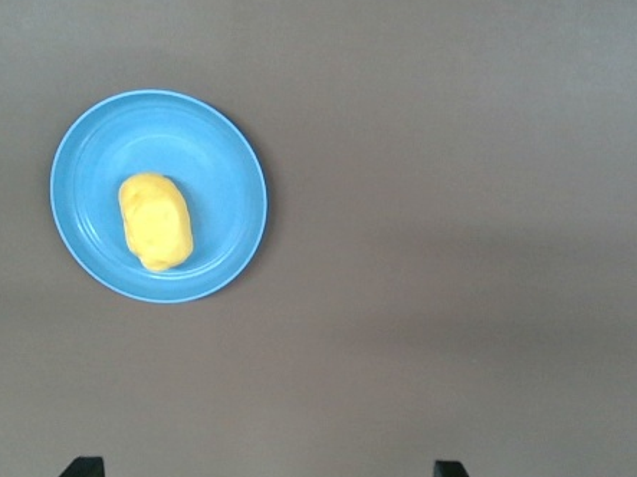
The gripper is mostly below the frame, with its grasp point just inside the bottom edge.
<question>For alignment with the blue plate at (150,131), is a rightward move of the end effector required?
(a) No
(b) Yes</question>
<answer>a</answer>
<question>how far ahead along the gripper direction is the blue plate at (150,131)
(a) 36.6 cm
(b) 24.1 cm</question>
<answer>a</answer>
